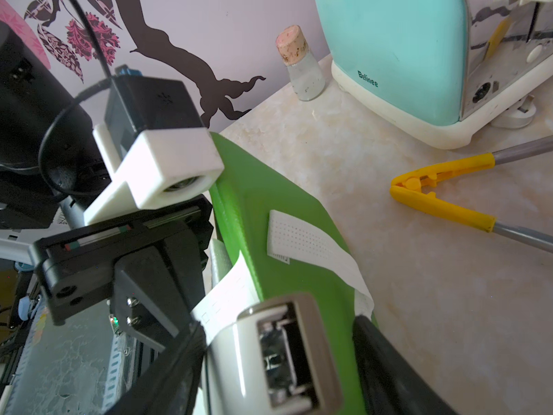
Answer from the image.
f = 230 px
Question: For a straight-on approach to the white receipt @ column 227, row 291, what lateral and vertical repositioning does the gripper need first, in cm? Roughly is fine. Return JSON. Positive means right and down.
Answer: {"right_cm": -2, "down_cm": -2}

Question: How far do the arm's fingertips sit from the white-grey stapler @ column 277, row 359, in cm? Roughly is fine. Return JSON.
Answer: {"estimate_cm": 4}

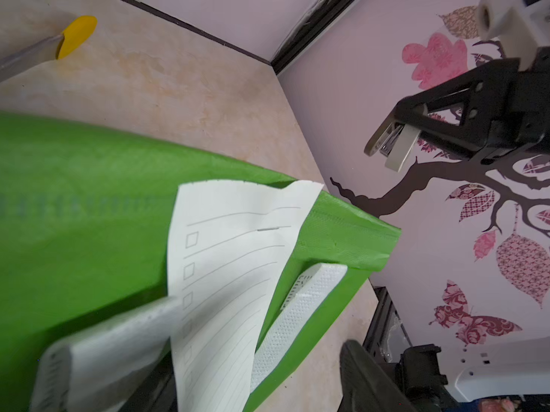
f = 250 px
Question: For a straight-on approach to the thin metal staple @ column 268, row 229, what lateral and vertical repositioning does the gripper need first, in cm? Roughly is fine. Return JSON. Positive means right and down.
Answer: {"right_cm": 0, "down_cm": -3}

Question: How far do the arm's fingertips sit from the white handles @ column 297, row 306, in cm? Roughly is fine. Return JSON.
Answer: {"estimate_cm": 8}

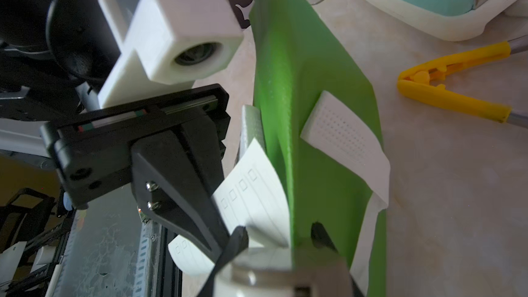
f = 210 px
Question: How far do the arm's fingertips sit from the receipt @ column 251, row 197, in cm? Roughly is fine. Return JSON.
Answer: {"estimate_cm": 2}

